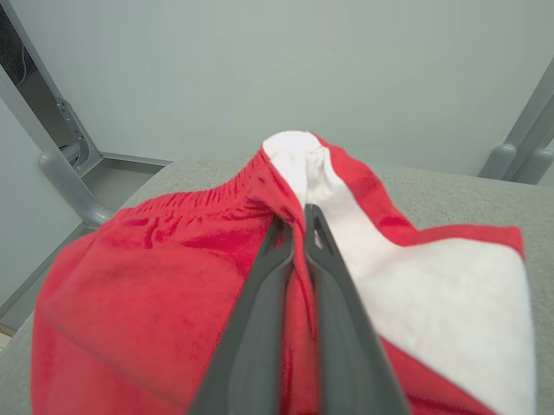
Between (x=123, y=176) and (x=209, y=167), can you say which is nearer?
(x=209, y=167)

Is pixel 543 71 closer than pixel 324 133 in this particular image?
Yes

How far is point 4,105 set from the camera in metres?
0.421

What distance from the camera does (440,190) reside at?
23.9 cm

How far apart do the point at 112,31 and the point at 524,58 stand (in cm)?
72.0

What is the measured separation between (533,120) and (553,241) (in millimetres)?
379

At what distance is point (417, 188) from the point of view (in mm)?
243

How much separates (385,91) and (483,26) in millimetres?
160

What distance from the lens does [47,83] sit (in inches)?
25.54

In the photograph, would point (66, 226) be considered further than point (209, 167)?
Yes

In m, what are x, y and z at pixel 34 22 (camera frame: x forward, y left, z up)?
(0.571, 0.513, 0.390)

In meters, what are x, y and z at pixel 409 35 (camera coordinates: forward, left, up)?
(0.405, -0.202, 0.263)

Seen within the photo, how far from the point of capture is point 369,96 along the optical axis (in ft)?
1.610

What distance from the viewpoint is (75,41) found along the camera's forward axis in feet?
1.897

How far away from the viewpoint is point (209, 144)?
26.96 inches

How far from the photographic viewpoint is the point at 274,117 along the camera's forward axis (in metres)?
0.578

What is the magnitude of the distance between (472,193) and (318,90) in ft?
1.169

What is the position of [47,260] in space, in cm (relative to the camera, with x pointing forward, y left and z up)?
(54.6, 43.9, -10.1)

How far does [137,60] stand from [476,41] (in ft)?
2.012

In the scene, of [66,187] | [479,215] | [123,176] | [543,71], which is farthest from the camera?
[123,176]

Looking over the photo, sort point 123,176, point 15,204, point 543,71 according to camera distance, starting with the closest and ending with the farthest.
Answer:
point 543,71, point 15,204, point 123,176

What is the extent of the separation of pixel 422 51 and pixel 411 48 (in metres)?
0.018

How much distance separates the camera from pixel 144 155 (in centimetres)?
78.4
